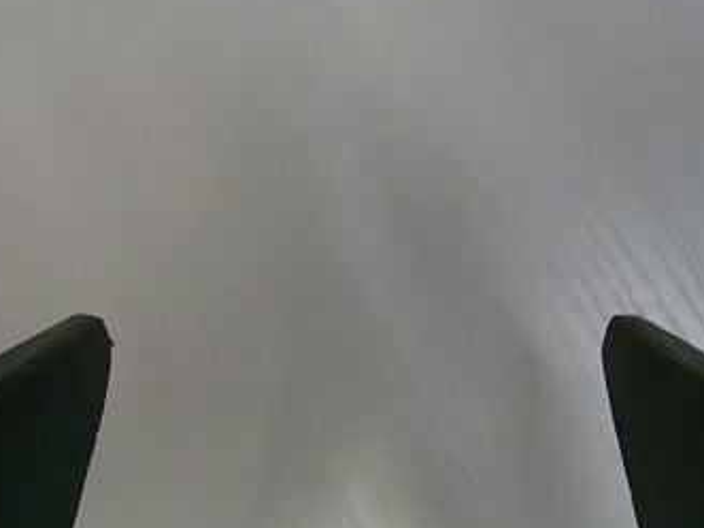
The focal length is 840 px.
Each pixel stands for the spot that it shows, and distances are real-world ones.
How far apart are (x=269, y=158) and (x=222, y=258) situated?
0.103 ft

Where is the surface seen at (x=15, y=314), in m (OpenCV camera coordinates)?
(-0.098, 0.014, 0.246)

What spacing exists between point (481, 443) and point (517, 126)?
86 mm

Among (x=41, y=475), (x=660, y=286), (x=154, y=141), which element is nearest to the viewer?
(x=41, y=475)

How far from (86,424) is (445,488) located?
0.111m

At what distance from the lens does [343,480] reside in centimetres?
22.6

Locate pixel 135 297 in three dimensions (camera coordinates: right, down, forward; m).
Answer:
(-0.062, 0.009, 0.241)

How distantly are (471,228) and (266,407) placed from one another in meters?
0.074

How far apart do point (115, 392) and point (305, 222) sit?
0.072 metres

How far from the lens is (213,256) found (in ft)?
0.783

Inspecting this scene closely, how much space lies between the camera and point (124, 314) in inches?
9.49

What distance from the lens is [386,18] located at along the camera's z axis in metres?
0.238

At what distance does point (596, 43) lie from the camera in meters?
0.227

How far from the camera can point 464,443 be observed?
0.728 ft

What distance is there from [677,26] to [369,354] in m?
0.124

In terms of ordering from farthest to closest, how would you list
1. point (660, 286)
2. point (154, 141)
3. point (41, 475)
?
point (154, 141) → point (660, 286) → point (41, 475)

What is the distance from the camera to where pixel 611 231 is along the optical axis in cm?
22.0

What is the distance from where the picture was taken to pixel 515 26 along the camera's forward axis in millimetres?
232

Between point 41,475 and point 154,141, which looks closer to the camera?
point 41,475

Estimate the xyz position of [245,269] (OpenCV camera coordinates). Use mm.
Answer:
(-30, 1, 237)

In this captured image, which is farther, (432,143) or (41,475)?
(432,143)

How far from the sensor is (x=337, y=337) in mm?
230

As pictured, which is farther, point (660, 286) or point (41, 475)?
point (660, 286)
